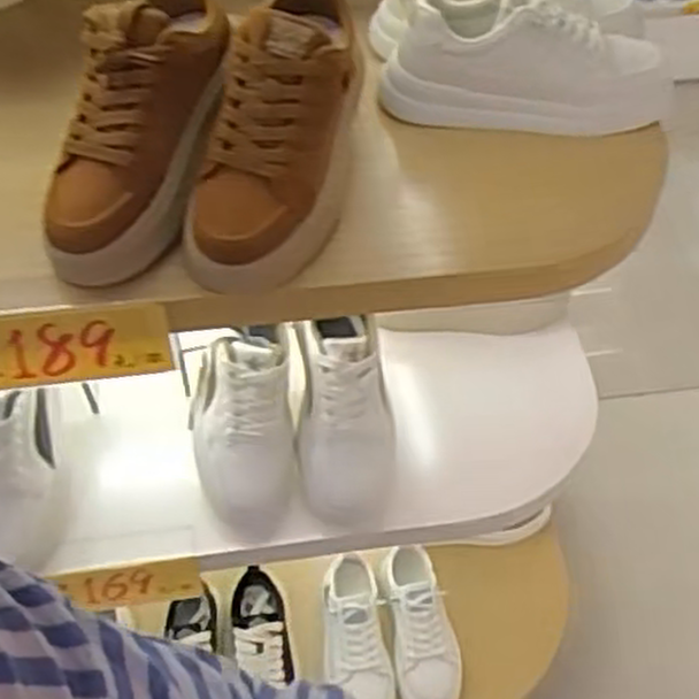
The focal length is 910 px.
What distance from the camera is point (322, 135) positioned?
2.285 ft

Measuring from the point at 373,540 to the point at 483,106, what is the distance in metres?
0.487

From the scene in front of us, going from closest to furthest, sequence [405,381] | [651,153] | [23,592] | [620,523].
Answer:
[23,592] → [651,153] → [405,381] → [620,523]

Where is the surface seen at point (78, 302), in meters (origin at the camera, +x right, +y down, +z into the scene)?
(-0.202, -0.036, 0.702)

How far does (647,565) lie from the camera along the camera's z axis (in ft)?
6.017

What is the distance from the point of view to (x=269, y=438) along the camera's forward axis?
3.175 ft

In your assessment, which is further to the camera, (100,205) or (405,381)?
(405,381)

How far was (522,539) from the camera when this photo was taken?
1.538 metres

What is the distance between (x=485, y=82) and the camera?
0.793m

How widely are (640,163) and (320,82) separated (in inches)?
11.85

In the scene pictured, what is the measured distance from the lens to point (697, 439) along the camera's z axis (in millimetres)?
1908

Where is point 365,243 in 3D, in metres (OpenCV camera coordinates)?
(0.013, -0.085, 0.727)

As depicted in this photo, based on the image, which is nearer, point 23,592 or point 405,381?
point 23,592

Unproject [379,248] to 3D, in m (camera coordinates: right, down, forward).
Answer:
(0.025, -0.081, 0.729)

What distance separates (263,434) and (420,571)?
1.926ft

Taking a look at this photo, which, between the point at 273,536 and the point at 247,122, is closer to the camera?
the point at 247,122

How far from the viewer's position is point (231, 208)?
679 millimetres

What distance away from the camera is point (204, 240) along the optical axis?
68.2cm

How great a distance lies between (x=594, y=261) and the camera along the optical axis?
728mm

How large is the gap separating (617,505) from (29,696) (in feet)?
5.618

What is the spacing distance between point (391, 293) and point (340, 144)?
0.127 meters

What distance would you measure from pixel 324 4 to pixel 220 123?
0.159 meters

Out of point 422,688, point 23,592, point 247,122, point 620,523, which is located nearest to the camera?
point 23,592
